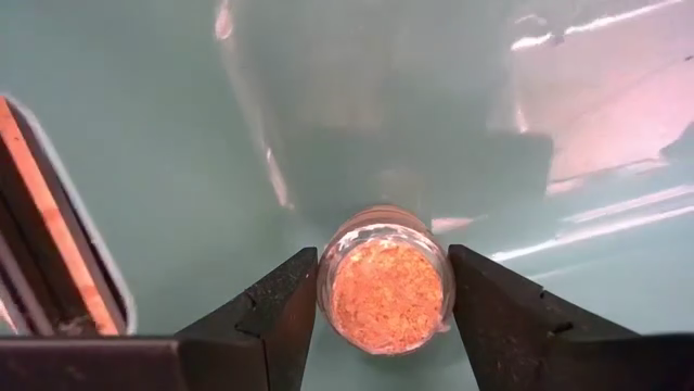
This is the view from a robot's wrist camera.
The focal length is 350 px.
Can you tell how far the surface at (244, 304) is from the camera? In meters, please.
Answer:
About 0.068 m from the camera.
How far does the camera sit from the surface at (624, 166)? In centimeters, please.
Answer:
Roughly 13.0 cm from the viewpoint.
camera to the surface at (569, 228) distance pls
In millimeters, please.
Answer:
Roughly 139 mm.
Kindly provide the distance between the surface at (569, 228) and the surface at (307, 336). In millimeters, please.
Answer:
Close to 112 mm.
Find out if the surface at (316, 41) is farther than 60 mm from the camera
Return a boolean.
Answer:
True
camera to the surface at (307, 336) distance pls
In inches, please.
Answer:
Roughly 3.6 in.
